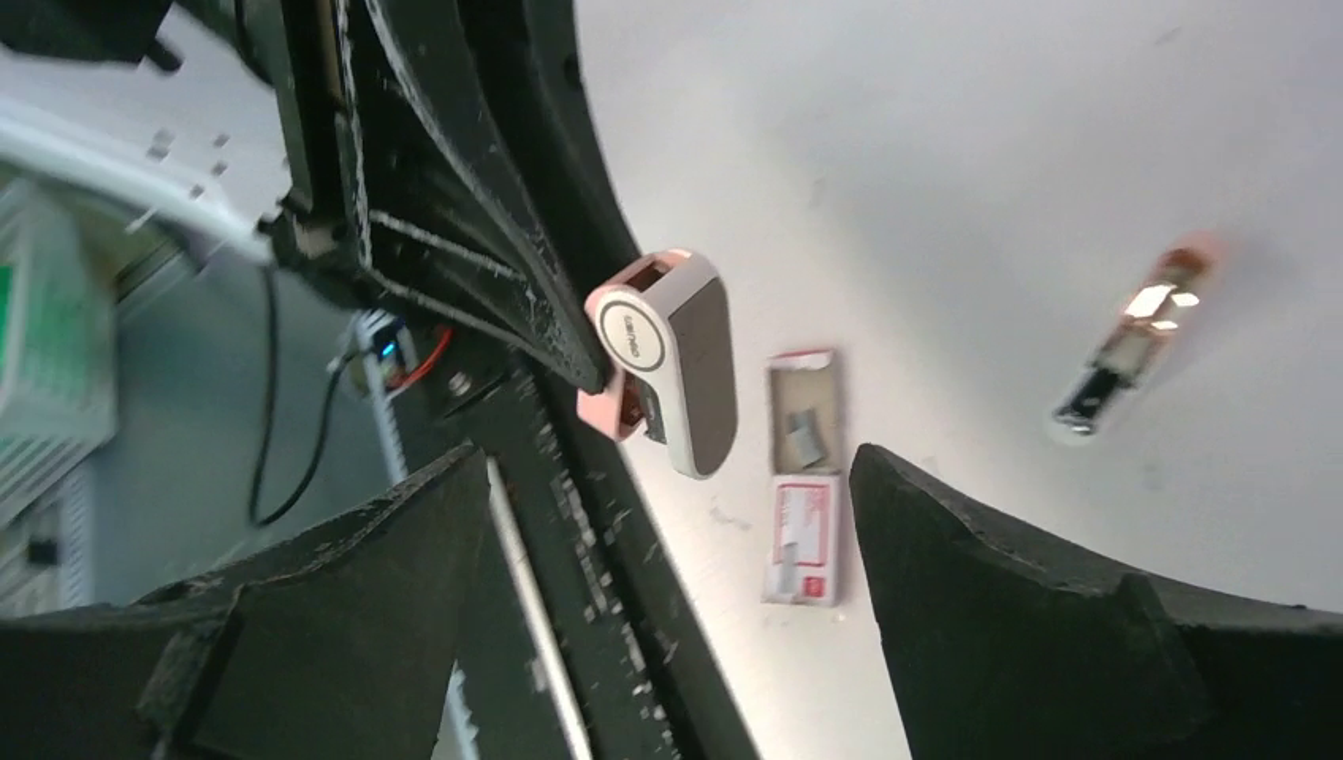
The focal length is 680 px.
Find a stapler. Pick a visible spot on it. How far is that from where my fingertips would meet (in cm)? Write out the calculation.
Where the fingertips would meet: pixel (668, 459), depth: about 14.9 cm
Stapler: pixel (659, 304), depth: about 16.7 cm
Forward = object depth - fingertip depth = 16.7 - 14.9 = 1.8 cm
Right of the fingertips: about -0.2 cm
Down from the fingertips: about -3.6 cm
Straight-line distance = sqrt(forward^2 + right^2 + down^2) = sqrt(1.8^2 + (-0.2)^2 + (-3.6)^2) = 4.0 cm
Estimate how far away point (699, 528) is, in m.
0.401
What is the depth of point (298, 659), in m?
0.073
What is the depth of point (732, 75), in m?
0.509
